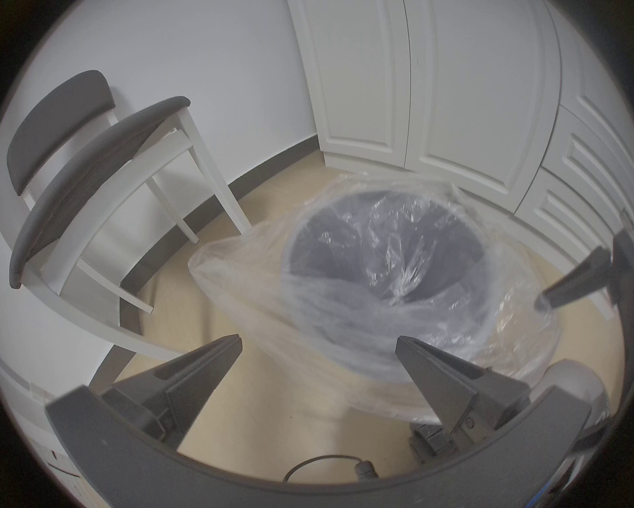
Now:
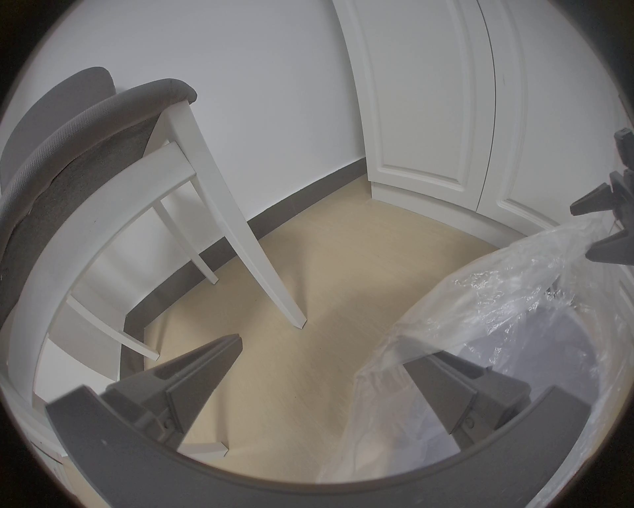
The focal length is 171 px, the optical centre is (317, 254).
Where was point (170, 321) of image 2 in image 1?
[160, 280]
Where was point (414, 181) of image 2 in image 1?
[355, 148]
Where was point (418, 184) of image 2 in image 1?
[357, 150]
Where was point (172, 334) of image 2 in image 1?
[164, 288]
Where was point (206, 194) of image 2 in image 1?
[199, 157]
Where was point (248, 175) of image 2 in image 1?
[220, 152]
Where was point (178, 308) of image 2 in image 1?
[166, 269]
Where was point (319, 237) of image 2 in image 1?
[280, 198]
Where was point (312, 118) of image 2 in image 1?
[272, 101]
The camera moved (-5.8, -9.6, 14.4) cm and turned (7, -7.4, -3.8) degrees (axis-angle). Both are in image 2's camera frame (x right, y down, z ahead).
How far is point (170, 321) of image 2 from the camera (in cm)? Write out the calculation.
Same point in image 1: (160, 280)
Lens distortion: too large to triangulate
Depth by eye ≈ 45.1 cm
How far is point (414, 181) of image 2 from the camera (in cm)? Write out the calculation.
Same point in image 1: (355, 148)
Lens distortion: too large to triangulate
Depth by eye ≈ 47.7 cm
